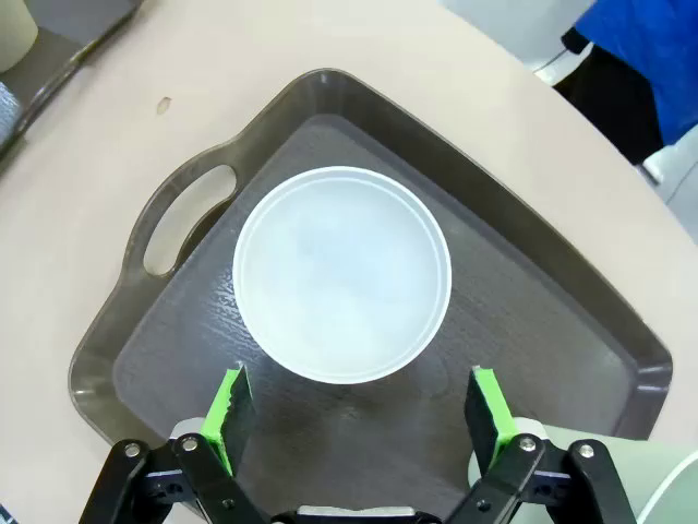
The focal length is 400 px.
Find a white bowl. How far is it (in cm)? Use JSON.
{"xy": [339, 272], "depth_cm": 24.5}
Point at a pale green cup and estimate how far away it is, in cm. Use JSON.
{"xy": [650, 480], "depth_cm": 9.8}
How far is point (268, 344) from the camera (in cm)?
19.3
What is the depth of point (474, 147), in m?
0.288
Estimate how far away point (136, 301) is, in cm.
22.4
